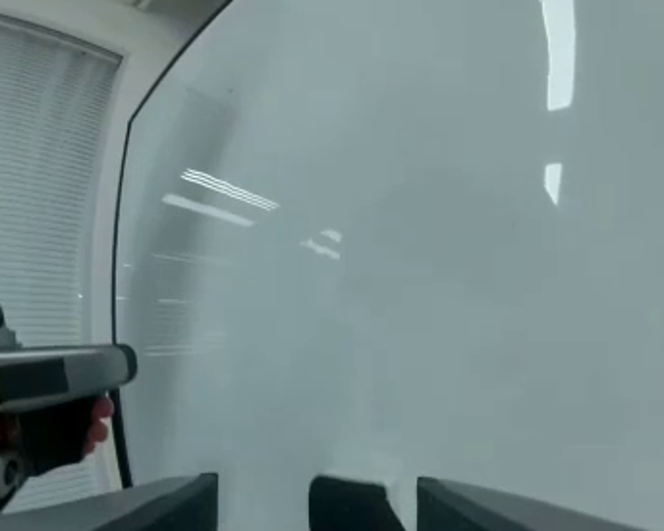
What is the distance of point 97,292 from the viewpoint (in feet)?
2.653

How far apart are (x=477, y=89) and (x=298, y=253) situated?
0.585ft

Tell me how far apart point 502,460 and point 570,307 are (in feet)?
0.307

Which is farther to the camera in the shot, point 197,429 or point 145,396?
point 145,396

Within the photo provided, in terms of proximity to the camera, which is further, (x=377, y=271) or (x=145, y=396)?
(x=145, y=396)

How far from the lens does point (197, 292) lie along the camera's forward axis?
0.327 metres

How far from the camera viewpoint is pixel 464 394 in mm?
154

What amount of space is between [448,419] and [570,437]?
7.1cm

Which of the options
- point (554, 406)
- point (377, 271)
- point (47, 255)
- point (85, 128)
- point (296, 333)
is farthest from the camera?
point (85, 128)

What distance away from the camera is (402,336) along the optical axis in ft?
0.599

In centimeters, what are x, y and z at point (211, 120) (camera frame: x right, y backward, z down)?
(-15.7, -37.2, -20.1)

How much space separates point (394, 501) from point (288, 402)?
0.116 m

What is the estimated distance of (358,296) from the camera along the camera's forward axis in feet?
0.675

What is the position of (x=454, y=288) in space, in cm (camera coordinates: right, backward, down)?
(7.4, -17.0, 1.2)

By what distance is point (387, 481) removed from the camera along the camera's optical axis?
0.537 ft

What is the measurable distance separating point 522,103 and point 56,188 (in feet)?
3.989

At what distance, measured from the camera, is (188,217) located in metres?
0.367

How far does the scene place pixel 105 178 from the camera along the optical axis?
915 mm

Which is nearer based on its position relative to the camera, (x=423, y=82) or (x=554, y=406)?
(x=554, y=406)

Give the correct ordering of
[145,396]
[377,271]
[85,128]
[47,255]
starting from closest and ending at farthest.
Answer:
[377,271] → [145,396] → [47,255] → [85,128]

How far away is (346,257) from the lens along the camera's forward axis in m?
0.217

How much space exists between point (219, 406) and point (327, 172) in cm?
25.8

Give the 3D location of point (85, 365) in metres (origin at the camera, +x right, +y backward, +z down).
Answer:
(-0.141, -0.127, 0.050)
